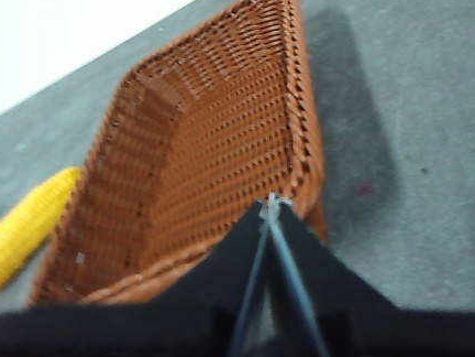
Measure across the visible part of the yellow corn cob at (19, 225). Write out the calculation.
Real size ≈ 4.3 cm
Edges: (7, 213), (38, 245)
Size in pixels = √((38 − 7)² + (245 − 213)²) = 45 px
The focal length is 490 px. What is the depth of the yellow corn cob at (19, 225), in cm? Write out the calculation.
Distance = focal length × real size ÷ size in pixels = 490 × 4.3 ÷ 45 = 46.8 cm
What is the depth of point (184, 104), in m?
0.48
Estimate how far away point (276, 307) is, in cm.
10.8
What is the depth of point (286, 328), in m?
0.10
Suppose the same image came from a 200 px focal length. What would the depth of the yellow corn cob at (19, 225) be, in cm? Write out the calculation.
Distance = focal length × real size ÷ size in pixels = 200 × 4.3 ÷ 45 = 19.1 cm
